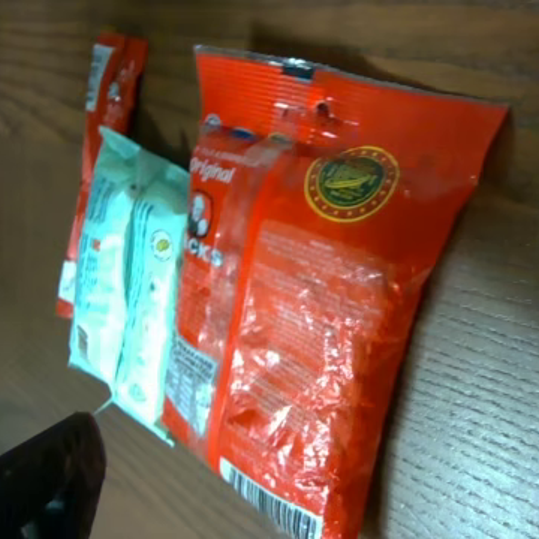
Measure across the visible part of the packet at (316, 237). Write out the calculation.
Physical size ~ 14.8 cm
Endpoints: (255, 507), (353, 74)
Size in the image = sqrt((353 - 255)**2 + (507 - 74)**2) = 444 px
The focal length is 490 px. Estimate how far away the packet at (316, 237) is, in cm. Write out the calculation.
Depth = focal length * physical size / size in the image = 490 * 14.8 / 444 = 16.3 cm
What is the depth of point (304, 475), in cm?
15.2
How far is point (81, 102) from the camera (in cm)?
27.2
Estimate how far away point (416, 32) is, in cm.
15.4
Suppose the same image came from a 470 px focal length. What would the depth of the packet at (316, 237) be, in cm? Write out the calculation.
Depth = focal length * physical size / size in the image = 470 * 14.8 / 444 = 15.7 cm
